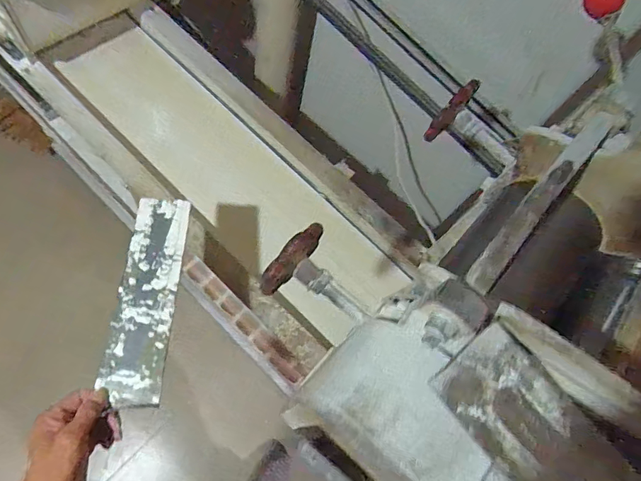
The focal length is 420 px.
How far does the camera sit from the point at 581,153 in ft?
1.316

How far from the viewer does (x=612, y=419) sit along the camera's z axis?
1.017 feet

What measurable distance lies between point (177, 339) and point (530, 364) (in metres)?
1.247

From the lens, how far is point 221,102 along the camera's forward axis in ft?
3.397

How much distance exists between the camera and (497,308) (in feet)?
1.118

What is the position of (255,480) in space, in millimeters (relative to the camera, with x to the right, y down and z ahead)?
(-191, 710, 1252)

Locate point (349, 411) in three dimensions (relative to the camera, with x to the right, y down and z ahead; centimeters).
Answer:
(2.2, 12.6, 31.3)

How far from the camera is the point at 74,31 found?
913 mm

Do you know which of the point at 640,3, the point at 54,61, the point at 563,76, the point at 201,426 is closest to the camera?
the point at 640,3

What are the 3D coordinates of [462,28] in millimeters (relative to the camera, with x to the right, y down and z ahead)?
(295, -441, 881)

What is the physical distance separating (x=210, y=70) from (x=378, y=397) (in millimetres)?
974

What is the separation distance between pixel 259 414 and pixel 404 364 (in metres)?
1.115

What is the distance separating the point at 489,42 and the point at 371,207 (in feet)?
1.330

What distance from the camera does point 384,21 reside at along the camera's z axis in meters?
0.973

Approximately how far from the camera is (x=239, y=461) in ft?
4.183

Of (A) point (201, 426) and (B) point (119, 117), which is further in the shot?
(A) point (201, 426)

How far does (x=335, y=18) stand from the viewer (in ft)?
3.334

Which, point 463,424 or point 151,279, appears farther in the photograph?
point 151,279

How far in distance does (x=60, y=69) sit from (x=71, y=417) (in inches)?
30.65

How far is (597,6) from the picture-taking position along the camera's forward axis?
1.492 feet

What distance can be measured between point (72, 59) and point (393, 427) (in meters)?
1.033

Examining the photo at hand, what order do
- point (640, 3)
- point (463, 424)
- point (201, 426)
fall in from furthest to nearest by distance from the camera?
point (201, 426), point (640, 3), point (463, 424)
